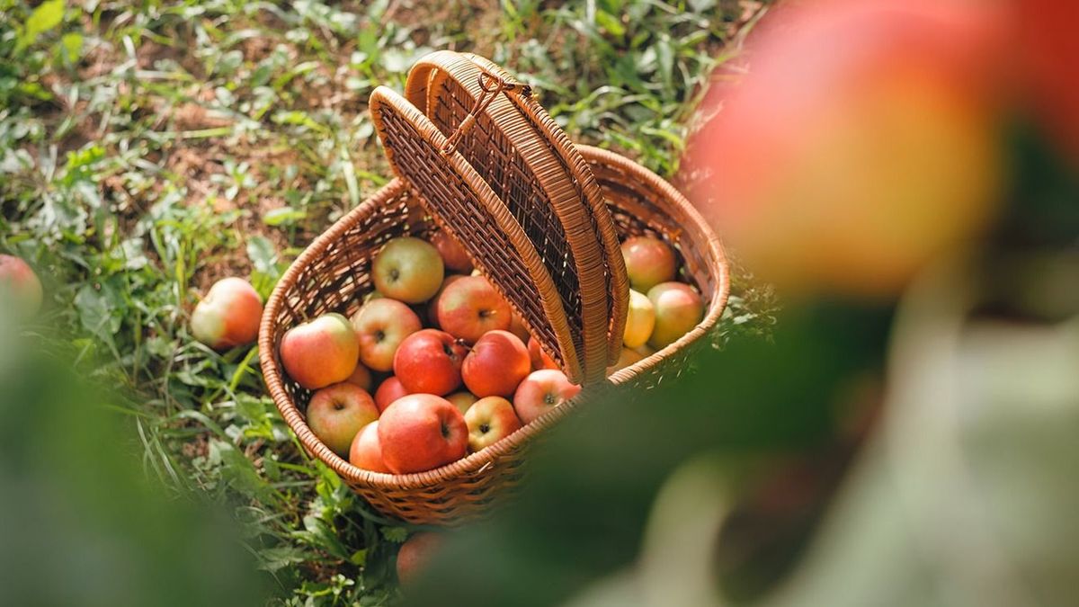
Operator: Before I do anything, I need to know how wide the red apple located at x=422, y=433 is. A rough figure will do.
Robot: 71 mm
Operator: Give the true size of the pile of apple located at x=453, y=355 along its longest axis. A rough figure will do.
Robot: 353 mm
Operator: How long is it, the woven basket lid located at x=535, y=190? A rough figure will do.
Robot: 263 mm
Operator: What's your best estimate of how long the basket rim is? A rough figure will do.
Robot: 380 mm
